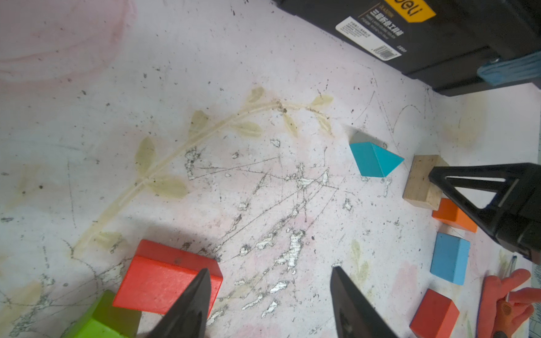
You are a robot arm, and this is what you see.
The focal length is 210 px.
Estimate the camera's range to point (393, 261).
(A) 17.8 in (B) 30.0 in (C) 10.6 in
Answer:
C
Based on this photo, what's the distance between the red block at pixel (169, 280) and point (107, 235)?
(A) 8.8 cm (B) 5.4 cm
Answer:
B
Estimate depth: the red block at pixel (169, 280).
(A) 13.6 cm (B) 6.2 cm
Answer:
A
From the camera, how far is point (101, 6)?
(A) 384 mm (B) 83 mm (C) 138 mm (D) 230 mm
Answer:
C
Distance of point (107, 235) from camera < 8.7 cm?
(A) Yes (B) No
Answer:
B
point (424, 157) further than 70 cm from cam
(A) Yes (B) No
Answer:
B
